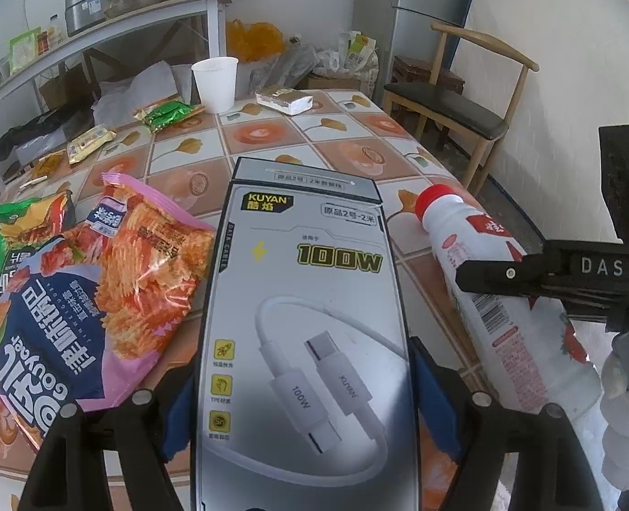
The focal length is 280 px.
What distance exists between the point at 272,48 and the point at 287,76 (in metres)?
0.485

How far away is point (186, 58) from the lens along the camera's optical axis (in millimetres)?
1191

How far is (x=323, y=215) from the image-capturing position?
13.2 cm

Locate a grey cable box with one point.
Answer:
(304, 329)

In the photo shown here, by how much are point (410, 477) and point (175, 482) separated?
120 mm

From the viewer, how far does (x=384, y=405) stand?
86mm

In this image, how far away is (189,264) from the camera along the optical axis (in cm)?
15.4

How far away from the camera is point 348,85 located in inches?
51.49

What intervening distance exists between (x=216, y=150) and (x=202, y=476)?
0.330m

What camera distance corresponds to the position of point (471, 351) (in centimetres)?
16.3

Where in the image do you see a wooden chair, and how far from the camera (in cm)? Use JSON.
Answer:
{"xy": [458, 101], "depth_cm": 82.7}

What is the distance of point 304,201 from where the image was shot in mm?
134

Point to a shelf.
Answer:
(80, 47)

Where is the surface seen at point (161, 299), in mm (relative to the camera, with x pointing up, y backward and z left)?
(-26, -152, 94)

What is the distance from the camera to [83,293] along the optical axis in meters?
0.143

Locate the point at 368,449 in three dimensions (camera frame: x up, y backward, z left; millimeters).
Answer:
(-63, -75, -18)

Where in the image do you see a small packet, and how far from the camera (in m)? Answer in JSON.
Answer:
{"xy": [284, 99], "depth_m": 0.380}

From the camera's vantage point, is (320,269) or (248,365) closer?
(248,365)

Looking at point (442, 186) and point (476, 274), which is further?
point (442, 186)

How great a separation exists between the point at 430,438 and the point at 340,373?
0.091m

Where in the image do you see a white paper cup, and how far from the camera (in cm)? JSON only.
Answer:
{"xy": [216, 83], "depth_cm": 35.4}

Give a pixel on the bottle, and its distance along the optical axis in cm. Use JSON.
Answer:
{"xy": [504, 302], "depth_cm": 12.8}

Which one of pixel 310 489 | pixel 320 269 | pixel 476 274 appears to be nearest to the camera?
pixel 310 489
